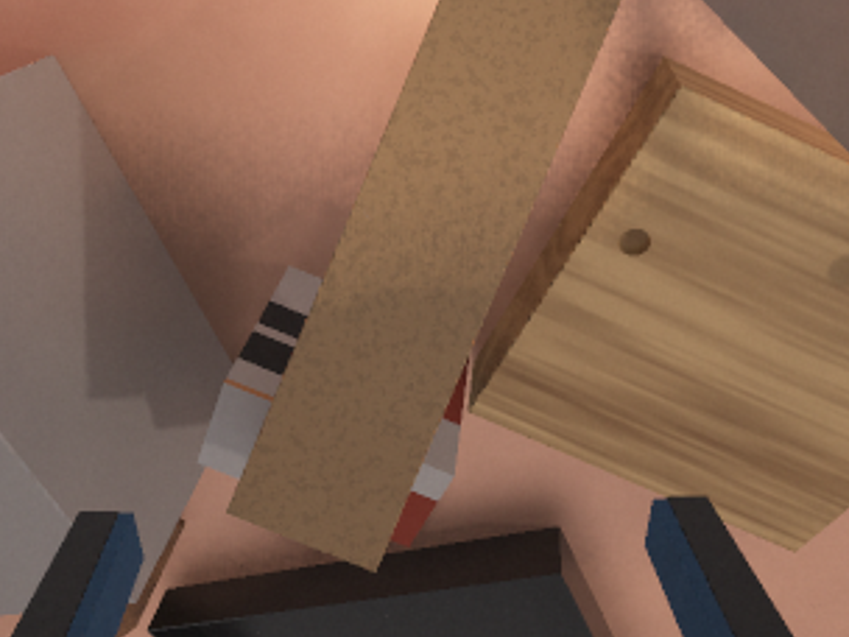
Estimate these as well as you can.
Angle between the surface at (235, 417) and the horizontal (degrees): 0°
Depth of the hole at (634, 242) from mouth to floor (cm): 0.5 cm
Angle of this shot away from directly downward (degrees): 36°
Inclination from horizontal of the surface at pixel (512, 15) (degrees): 29°
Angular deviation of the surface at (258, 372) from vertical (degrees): 0°
